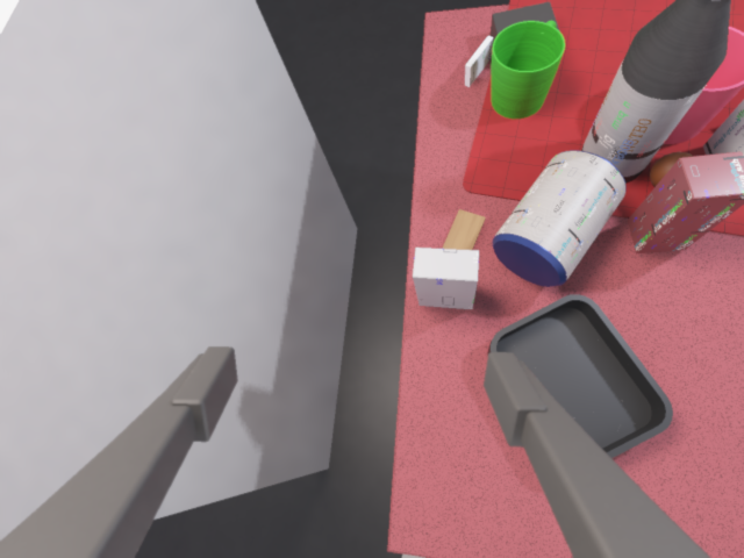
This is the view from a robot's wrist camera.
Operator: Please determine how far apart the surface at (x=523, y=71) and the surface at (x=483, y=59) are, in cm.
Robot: 10.8cm
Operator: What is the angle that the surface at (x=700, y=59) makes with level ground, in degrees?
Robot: 64°
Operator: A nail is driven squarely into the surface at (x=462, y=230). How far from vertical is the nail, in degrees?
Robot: 0°
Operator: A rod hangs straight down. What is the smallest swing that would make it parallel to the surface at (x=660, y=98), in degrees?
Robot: 0°
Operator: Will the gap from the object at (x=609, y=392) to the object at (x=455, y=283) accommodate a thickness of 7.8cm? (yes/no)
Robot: no
